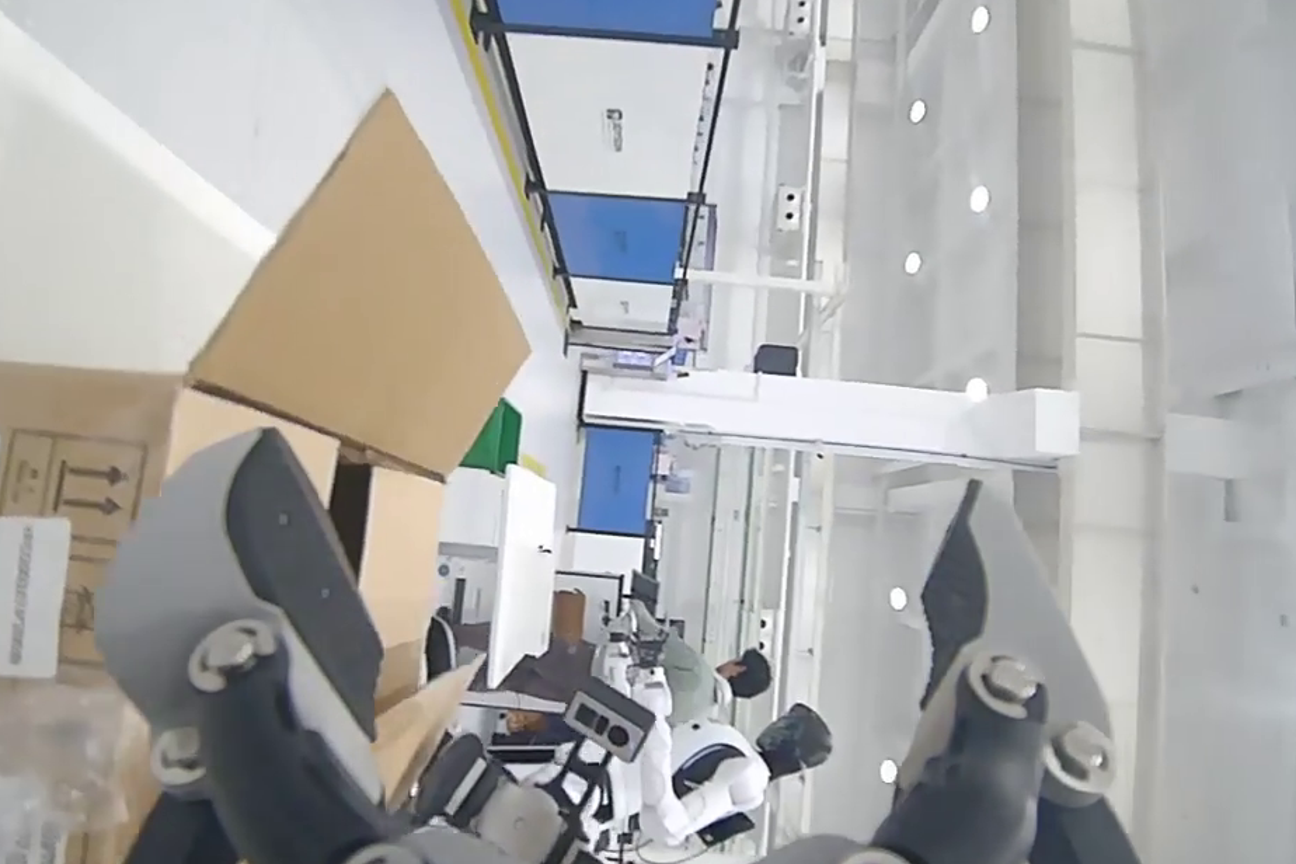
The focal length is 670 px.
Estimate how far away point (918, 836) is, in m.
0.064
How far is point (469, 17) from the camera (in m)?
2.767
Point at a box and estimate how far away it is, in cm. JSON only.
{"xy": [376, 341], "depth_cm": 31.7}
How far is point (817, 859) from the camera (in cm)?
6.2
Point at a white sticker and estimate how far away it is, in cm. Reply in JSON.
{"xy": [27, 551], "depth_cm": 19.5}
